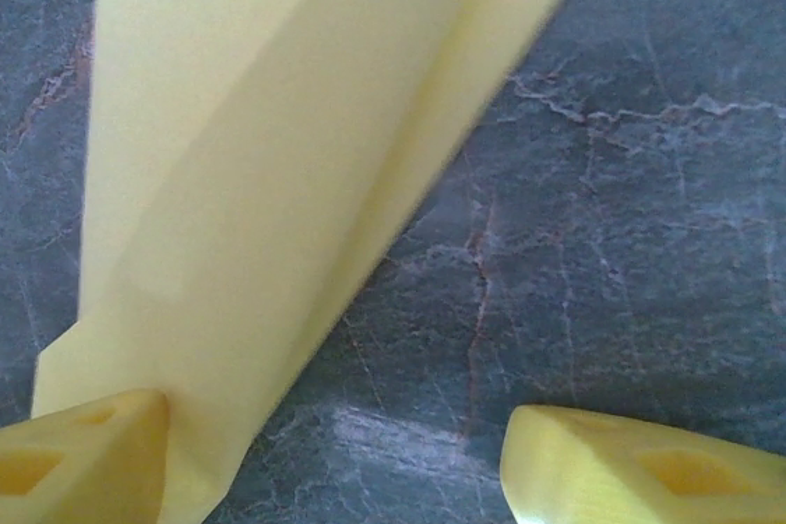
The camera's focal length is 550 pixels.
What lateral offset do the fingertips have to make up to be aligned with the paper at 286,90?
Left: 0.010m
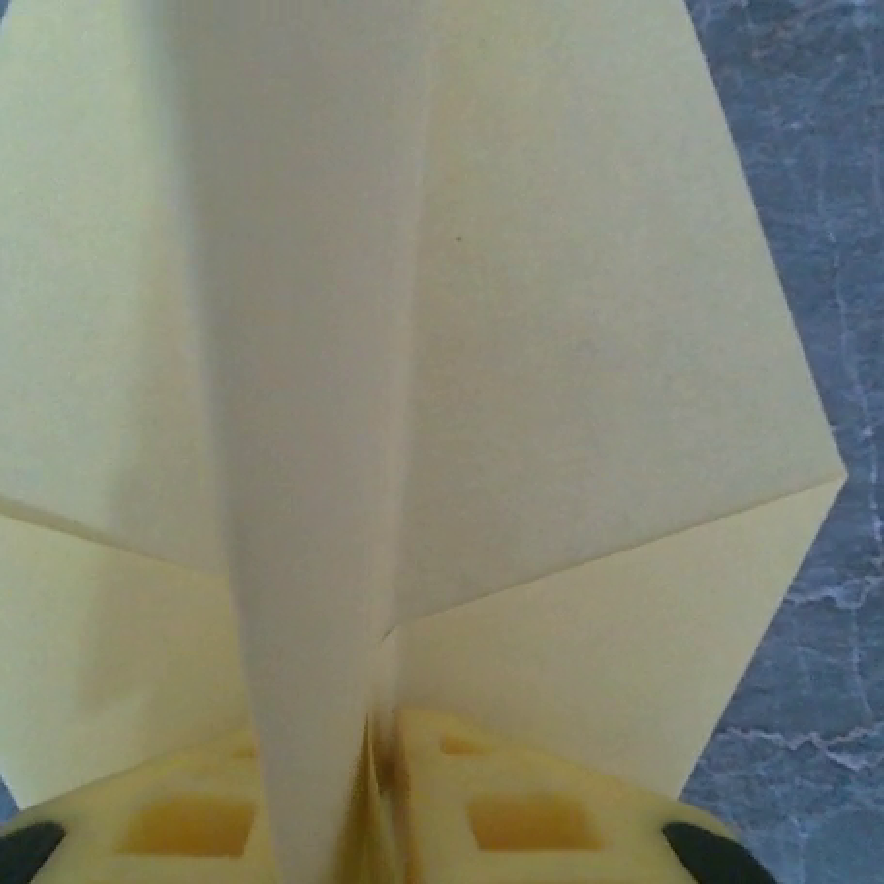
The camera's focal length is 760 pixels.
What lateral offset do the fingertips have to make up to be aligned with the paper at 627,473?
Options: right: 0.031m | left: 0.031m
right: 0.031m
